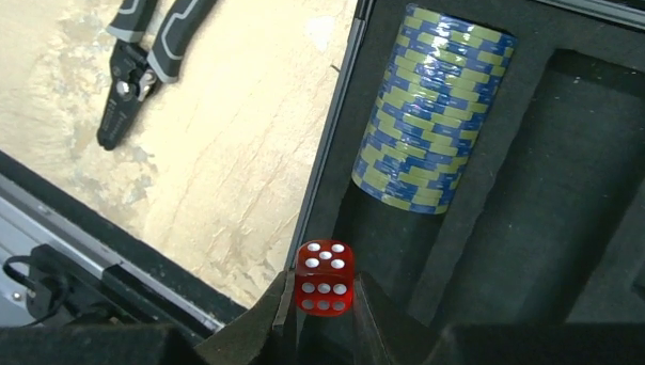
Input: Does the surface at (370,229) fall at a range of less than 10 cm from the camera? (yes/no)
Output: No
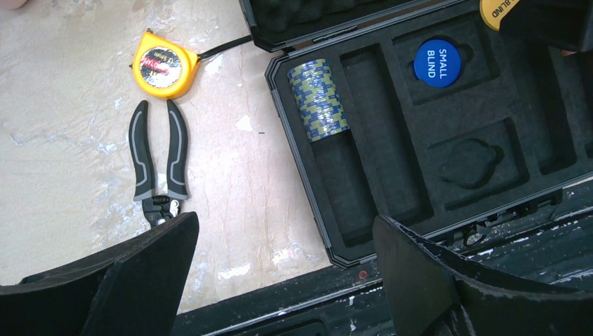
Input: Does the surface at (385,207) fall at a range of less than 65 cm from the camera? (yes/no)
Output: Yes
